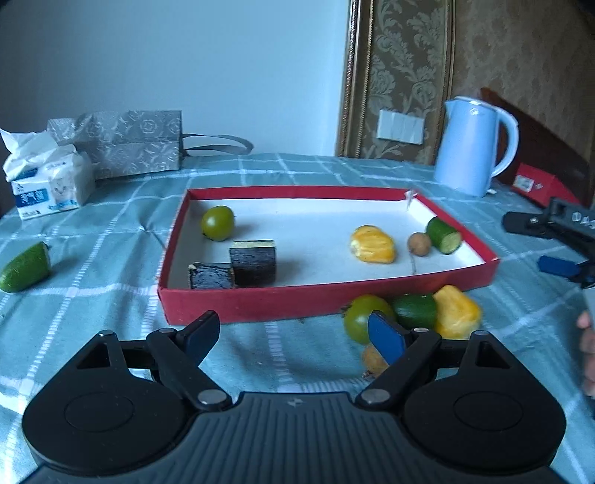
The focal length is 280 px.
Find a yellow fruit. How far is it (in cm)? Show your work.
Pixel: (370, 244)
Opposite edges: (350, 242), (394, 245)
Span in pixels = √((394 − 350)² + (245 − 242)²) = 44 px
Actual span ≈ 4.4 cm
Distance = focal length × actual span ÷ span in pixels = 280 × 4.4 ÷ 44 = 28.0 cm
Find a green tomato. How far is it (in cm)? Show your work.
Pixel: (218, 220)
Opposite edges: (200, 223), (234, 223)
Span in pixels = 234 − 200 = 34 px
Actual span ≈ 3.4 cm
Distance = focal length × actual span ÷ span in pixels = 280 × 3.4 ÷ 34 = 28.0 cm
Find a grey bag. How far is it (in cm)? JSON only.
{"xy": [131, 142], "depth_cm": 42.8}
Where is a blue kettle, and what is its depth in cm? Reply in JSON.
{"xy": [465, 160], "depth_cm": 54.5}
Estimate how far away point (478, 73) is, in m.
0.774
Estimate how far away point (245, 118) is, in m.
0.717
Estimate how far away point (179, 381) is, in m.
0.065
